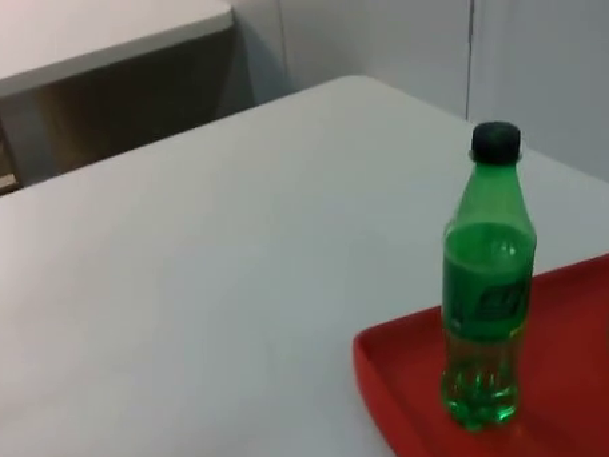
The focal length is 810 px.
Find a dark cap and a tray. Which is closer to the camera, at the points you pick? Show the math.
Dark cap: pixel (496, 143), depth ≈ 48.9 cm
Tray: pixel (605, 440), depth ≈ 61.7 cm
Compare the depths: 48.9 < 61.7
Answer: dark cap
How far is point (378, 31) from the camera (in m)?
1.11
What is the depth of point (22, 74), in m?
1.19
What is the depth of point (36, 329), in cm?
73.4
